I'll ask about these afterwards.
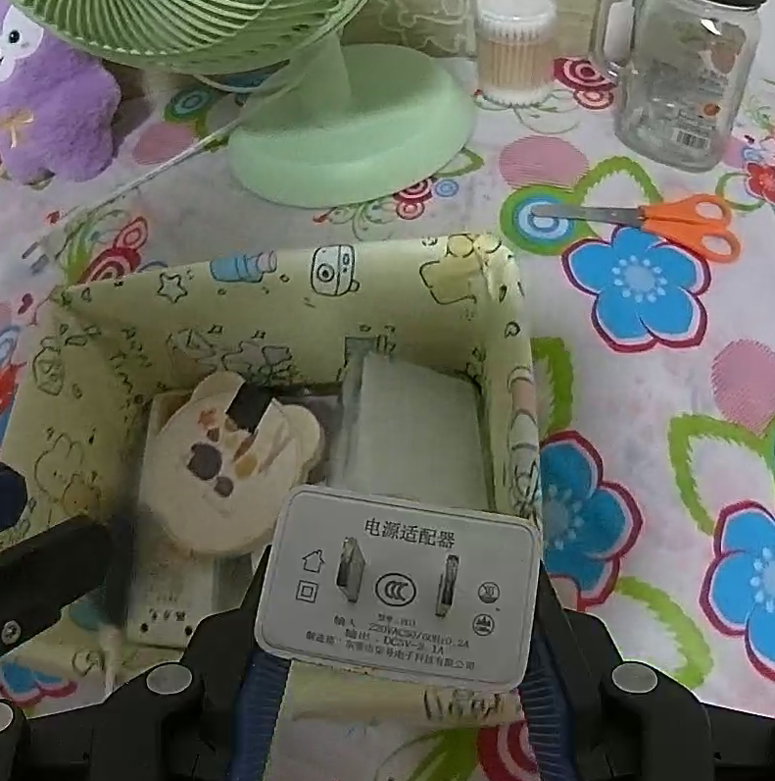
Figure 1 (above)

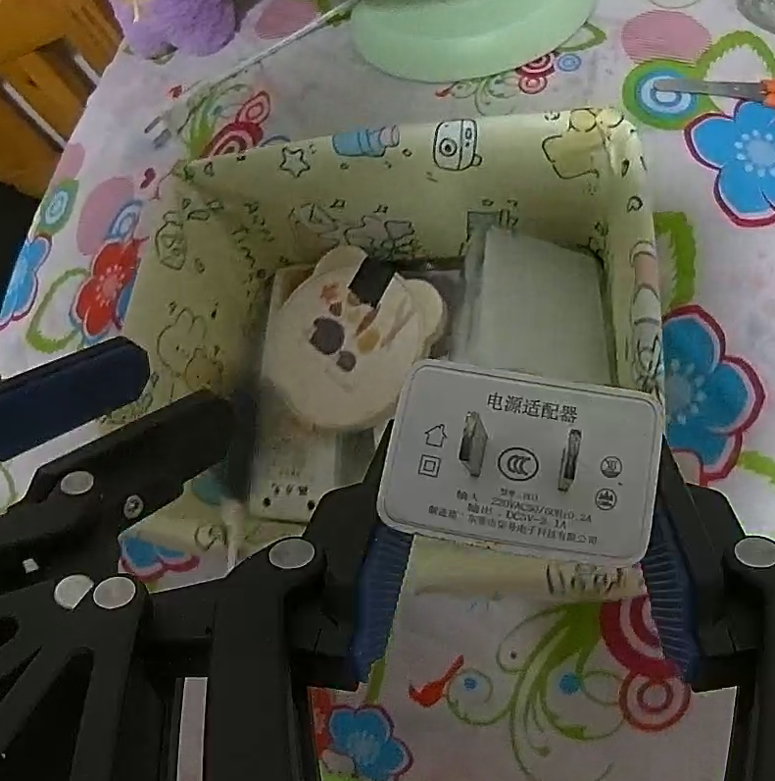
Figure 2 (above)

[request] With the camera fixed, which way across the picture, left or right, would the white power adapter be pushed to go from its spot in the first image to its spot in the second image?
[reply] right
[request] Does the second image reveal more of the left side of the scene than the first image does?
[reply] yes
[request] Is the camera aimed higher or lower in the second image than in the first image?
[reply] lower
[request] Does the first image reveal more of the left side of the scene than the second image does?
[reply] no
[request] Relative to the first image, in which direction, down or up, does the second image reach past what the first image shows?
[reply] down
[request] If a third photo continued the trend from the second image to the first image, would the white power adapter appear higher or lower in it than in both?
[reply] lower
